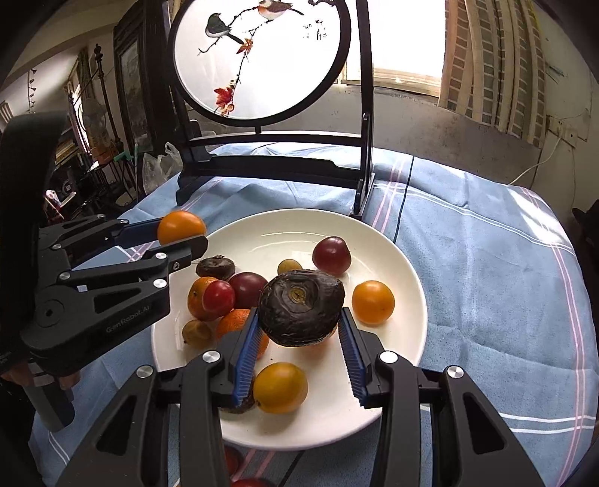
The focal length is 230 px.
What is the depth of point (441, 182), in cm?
37.0
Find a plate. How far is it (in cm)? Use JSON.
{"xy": [257, 242], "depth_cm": 27.7}
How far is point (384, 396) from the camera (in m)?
0.061
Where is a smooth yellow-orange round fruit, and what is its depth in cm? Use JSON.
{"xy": [281, 384], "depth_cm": 13.3}
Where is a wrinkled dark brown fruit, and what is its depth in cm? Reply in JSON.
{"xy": [300, 306], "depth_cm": 11.1}
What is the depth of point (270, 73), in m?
0.247
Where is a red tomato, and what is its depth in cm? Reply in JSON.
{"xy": [219, 295], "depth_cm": 17.4}
